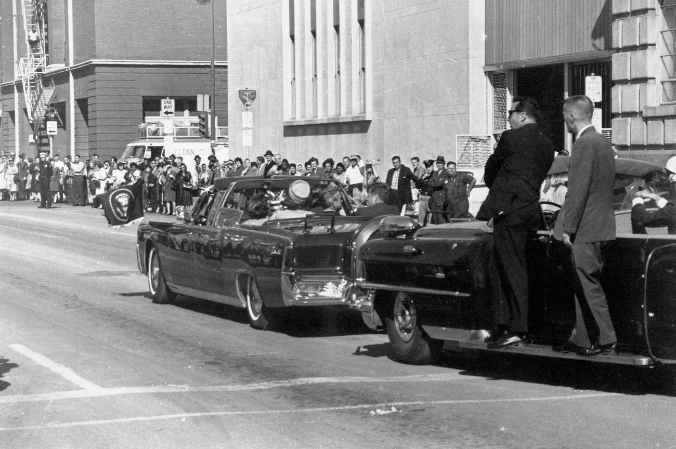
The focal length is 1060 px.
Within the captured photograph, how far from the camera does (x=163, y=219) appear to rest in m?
29.4

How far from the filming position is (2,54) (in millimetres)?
70375

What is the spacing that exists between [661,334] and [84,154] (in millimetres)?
52778

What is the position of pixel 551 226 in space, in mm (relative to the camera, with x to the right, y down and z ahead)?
(1689, 19, 8422)

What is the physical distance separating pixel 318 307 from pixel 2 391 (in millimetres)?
3867

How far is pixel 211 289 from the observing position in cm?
1156

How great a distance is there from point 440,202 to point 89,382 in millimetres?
13471

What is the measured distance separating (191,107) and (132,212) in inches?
1745

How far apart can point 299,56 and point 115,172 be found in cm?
881

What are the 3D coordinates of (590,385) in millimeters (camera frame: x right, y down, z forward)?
(1869, 1192, 7879)

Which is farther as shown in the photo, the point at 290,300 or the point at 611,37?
the point at 611,37

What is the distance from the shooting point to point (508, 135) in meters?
7.99

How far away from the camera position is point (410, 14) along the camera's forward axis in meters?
27.3

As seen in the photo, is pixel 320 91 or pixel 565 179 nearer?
pixel 565 179

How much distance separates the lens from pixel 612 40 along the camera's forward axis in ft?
67.1

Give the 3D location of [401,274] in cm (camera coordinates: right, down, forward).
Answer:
(51, 41, 867)

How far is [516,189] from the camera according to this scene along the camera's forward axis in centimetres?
788

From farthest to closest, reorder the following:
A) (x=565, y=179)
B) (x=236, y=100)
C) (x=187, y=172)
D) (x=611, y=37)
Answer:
(x=236, y=100) > (x=187, y=172) > (x=611, y=37) > (x=565, y=179)

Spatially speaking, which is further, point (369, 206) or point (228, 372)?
point (369, 206)

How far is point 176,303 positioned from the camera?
13.1 metres

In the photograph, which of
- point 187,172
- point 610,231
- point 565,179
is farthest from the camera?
point 187,172

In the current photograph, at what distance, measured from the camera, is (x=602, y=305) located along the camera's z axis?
7262mm

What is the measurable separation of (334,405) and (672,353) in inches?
88.6
